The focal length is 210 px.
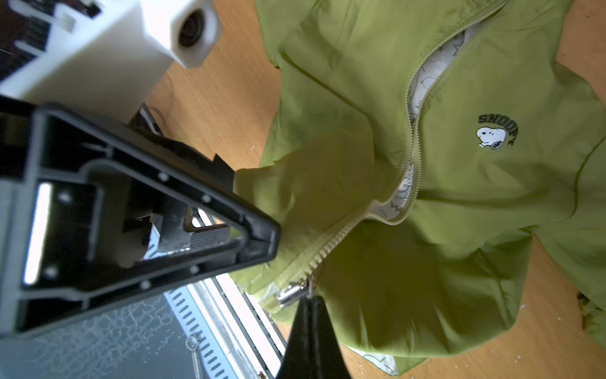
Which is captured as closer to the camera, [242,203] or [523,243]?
[242,203]

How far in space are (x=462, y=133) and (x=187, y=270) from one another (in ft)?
1.148

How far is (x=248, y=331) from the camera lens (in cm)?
33.1

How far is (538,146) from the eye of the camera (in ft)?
0.900

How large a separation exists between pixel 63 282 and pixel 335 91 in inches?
12.75

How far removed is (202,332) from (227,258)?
0.348 meters

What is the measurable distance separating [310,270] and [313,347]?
0.122ft

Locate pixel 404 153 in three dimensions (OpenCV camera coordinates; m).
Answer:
(0.136, -0.045, 0.302)

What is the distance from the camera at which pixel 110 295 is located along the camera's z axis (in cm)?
6.9

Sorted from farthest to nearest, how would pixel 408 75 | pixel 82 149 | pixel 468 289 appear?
pixel 408 75
pixel 468 289
pixel 82 149

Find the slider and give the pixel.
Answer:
(290,295)

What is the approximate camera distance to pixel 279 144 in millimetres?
326

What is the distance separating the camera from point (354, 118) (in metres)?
0.296

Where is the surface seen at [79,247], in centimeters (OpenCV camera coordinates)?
(-7.3, 1.8, 6.7)

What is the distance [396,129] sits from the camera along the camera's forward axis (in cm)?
30.9

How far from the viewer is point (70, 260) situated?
6.5cm

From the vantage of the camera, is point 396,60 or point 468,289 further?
point 396,60

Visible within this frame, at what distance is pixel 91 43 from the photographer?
0.227ft
